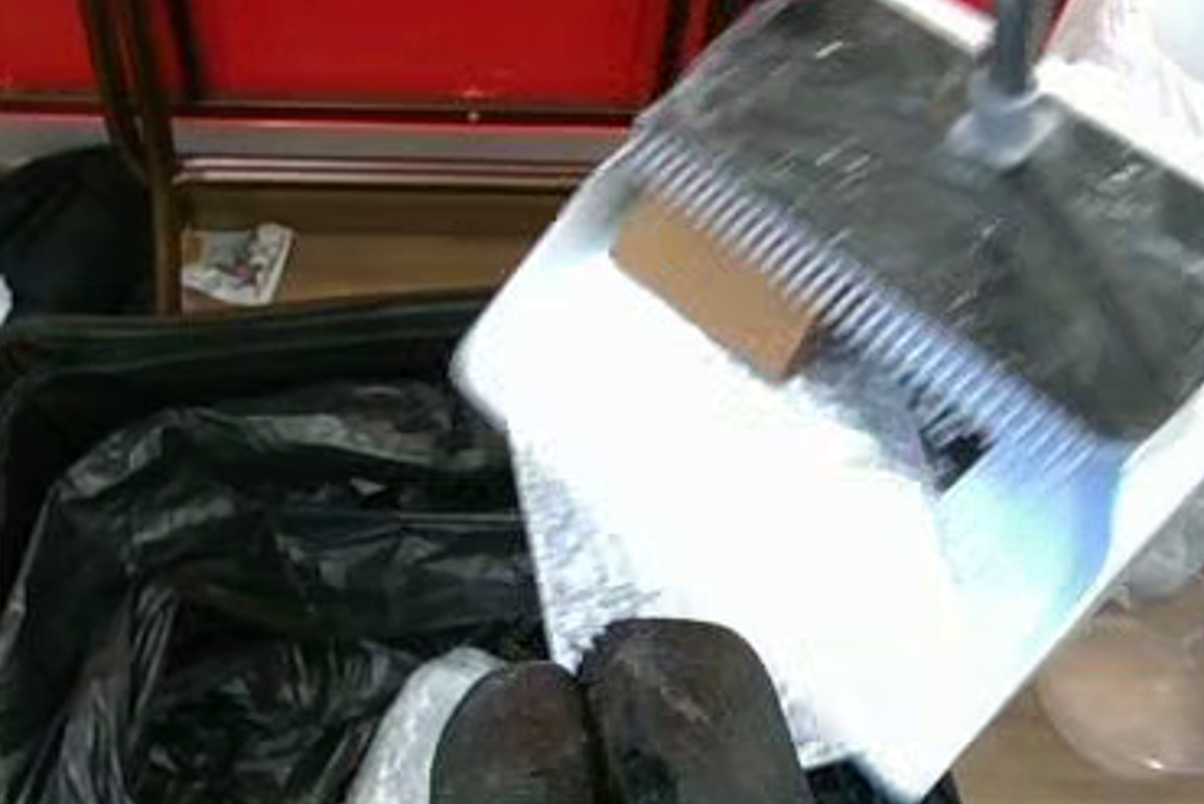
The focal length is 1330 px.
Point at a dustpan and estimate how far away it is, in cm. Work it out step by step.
Position in the image: (1049, 310)
Edge pixels: (698, 65), (1177, 510)
Span in the image = √((1177 - 698)² + (510 - 65)²) = 654 px
True span ≈ 22.7 cm
Distance = focal length × true span / span in the image = 1330 × 22.7 / 654 = 46.2 cm
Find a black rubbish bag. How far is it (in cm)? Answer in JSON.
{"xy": [248, 564], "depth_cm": 76.1}
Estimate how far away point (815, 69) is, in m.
0.479
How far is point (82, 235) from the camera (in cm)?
104.6
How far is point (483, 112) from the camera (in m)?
0.968
